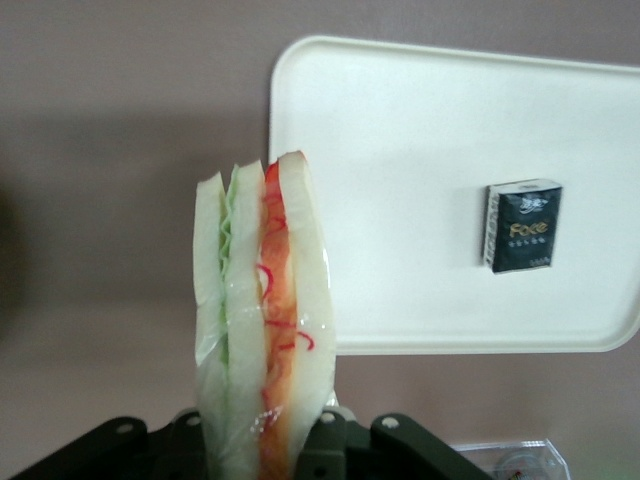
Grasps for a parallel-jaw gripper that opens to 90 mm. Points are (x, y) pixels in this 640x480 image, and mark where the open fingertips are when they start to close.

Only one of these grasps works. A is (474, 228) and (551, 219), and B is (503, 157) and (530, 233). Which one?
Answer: A

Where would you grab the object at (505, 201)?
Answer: [[473, 194], [564, 174]]

